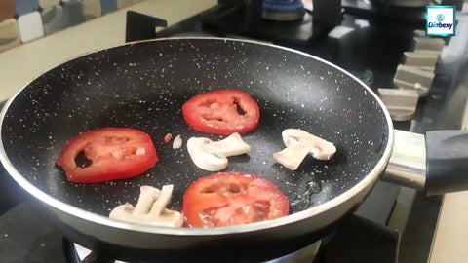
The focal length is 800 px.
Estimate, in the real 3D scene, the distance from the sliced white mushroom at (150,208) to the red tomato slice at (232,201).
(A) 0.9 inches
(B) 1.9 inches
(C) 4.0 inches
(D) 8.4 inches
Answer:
B
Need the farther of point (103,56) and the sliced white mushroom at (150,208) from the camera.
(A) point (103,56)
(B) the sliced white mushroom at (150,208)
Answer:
A
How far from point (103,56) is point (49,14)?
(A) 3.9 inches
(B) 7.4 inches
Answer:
A
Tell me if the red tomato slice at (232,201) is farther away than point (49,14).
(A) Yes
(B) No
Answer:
B
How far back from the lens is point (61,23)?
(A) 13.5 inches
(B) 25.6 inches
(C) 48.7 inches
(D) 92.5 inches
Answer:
B
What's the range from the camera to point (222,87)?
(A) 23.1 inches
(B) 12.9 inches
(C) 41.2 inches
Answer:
A
